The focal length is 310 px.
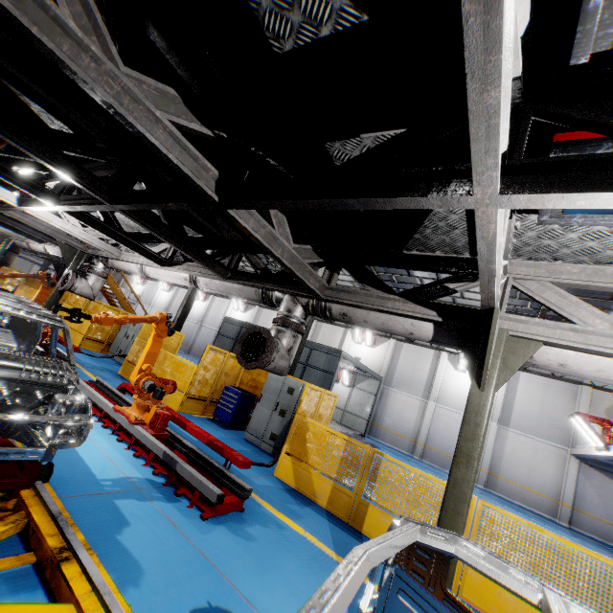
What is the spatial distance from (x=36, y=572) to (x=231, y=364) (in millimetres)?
8388

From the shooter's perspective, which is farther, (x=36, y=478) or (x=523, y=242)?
(x=36, y=478)

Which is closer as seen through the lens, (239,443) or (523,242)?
(523,242)

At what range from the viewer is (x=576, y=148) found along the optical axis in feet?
5.14

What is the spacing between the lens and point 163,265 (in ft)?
21.0

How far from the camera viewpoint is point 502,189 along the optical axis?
1454 millimetres

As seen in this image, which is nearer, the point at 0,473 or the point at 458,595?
the point at 0,473

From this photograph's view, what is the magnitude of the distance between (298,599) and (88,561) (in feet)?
7.55

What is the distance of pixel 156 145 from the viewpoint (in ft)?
6.79

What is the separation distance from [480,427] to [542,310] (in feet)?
39.6

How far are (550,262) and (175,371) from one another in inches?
404

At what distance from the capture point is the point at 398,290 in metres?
18.5

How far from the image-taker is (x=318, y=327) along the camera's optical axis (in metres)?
29.9

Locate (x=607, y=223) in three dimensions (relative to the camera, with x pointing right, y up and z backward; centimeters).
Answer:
(183, 50, -186)

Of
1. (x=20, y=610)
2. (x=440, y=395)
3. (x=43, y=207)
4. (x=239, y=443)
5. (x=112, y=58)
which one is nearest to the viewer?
(x=112, y=58)

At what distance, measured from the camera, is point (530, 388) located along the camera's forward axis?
66.3ft

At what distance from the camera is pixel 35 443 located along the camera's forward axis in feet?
10.9

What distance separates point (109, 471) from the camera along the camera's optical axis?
464 centimetres

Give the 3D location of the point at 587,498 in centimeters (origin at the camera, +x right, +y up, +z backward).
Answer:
(1569, -1072, -1711)

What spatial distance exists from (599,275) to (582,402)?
21.9 metres

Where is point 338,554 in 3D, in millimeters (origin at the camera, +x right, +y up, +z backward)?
(504, -3891, -4816)

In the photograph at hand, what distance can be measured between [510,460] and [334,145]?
2367 cm

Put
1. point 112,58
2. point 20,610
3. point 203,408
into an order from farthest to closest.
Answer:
point 203,408, point 20,610, point 112,58
